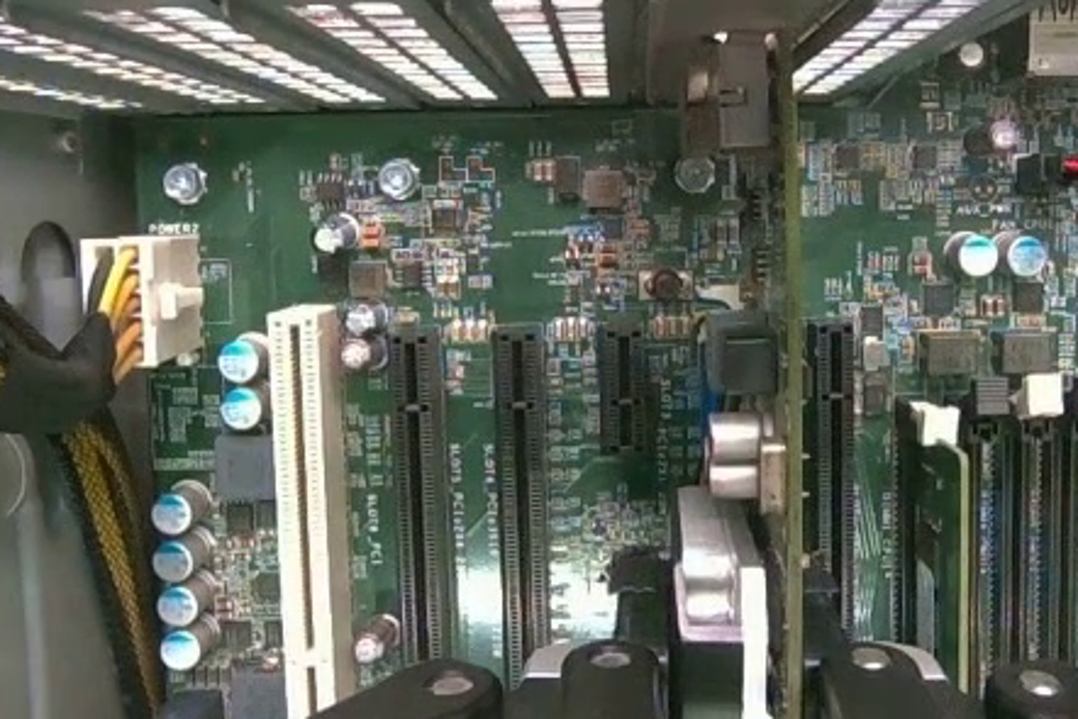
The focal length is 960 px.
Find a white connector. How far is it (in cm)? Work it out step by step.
Position in the image: (167, 269)
Endpoints: (139, 236), (146, 367)
Size in the image = sqrt((146 - 139)^2 + (367 - 236)^2) = 131 px
Real size ≈ 2.3 cm
Distance from the camera = focal length * real size / size in the image = 960 * 2.3 / 131 = 16.9 cm
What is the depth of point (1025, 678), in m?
0.102
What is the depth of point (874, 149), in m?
0.194
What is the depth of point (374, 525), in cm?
19.4
